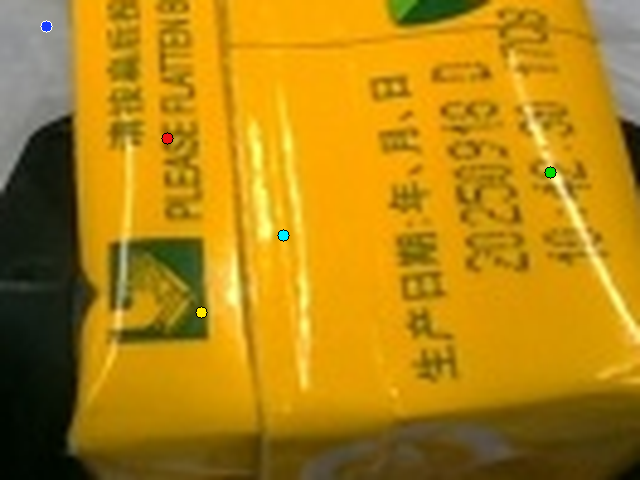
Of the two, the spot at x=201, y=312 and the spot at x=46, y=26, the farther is the spot at x=46, y=26.
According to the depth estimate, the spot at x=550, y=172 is 73 millimeters from the camera.
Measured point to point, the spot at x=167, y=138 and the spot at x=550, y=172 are 26 millimeters apart.
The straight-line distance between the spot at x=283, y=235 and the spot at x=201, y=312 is 8 millimeters.
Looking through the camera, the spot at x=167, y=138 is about 73 millimeters away.
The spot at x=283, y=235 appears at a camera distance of 71 millimeters.
